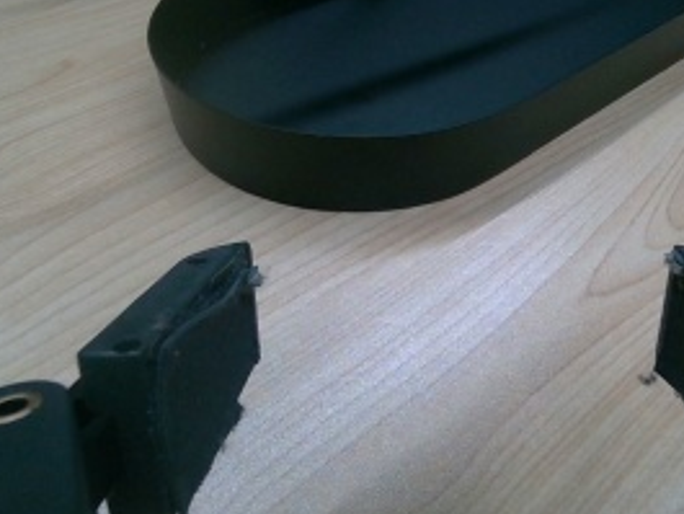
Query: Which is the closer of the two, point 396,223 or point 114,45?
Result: point 396,223
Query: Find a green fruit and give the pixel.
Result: Not visible.
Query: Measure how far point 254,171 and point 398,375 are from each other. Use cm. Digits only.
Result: 8.2
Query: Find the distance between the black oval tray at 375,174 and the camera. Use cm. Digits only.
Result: 17.5
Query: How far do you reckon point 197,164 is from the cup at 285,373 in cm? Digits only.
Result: Not in this picture.
